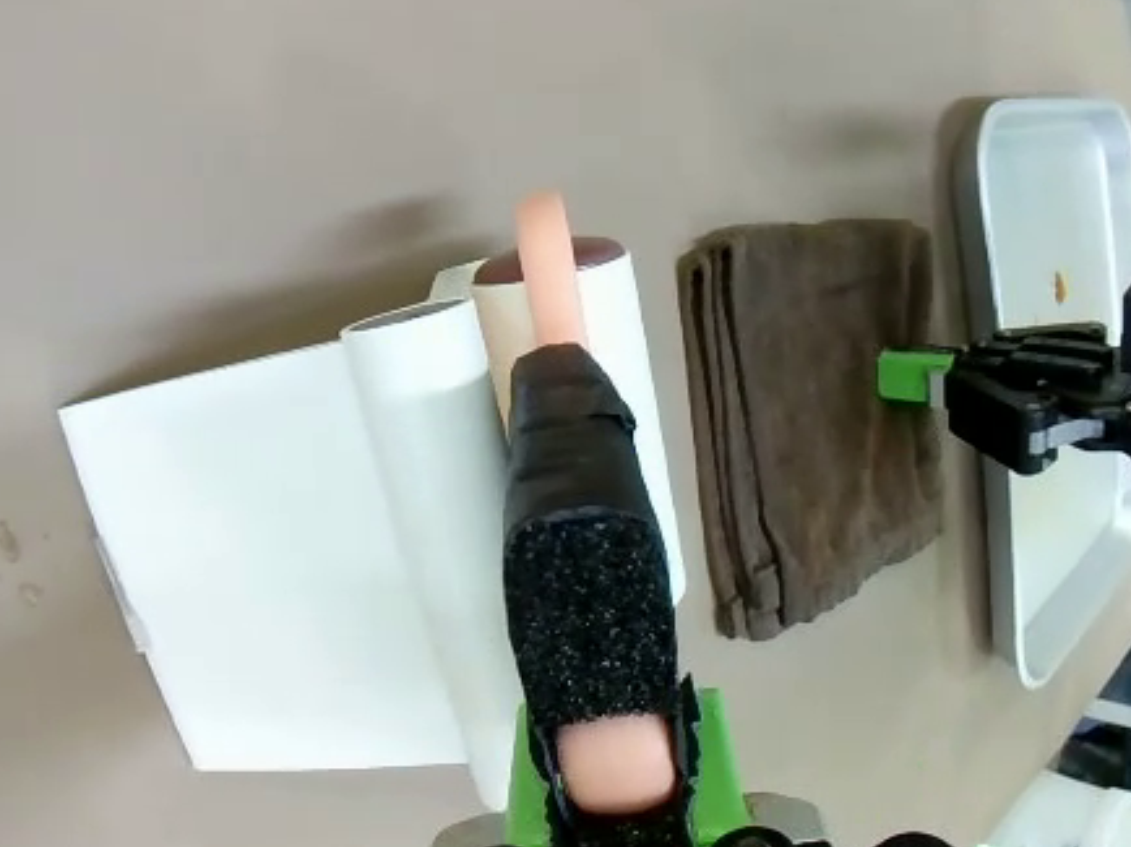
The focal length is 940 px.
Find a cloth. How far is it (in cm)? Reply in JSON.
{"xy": [819, 470], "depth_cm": 39.2}
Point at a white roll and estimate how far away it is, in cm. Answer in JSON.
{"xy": [413, 358], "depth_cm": 16.7}
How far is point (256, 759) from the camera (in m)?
0.23
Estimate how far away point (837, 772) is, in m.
0.46
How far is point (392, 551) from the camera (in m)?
0.20
